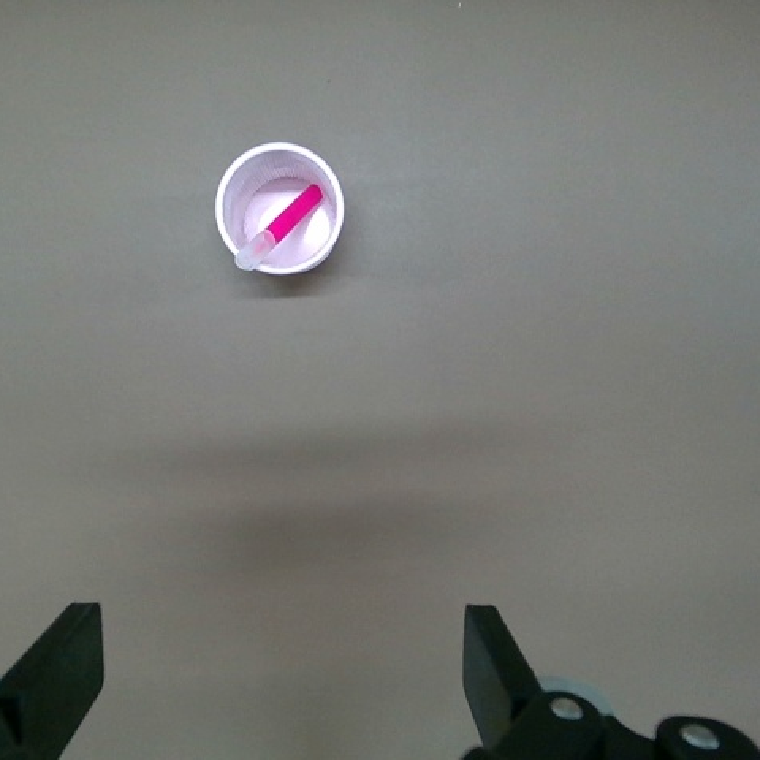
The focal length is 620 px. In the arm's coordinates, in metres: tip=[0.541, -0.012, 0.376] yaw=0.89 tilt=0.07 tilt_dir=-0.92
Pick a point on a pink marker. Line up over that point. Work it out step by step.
Pink marker: at (258, 249)
Going straight down, the gripper lands at: (320, 390)
Offset right in the picture ≈ -0.037 m
Offset up in the picture ≈ 0.116 m
Picture right, in the arm's axes = (cos(yaw), sin(yaw)) = (cos(0.89), sin(0.89)) = (0.629, 0.777)
Picture up, in the arm's axes = (-sin(yaw), cos(yaw)) = (-0.777, 0.629)
Move = offset right × picture right + offset up × picture up = -0.037 × (0.629, 0.777) + 0.116 × (-0.777, 0.629) = (-0.113, 0.044) m
Target = tip + move = (0.541, -0.012) + (-0.113, 0.044) = (0.428, 0.032) m
Distance to move = √((-0.113)² + 0.044²) = 0.121 m
Already lined up (within 0.02 m)? 0.121 ≥ 0.02, so no
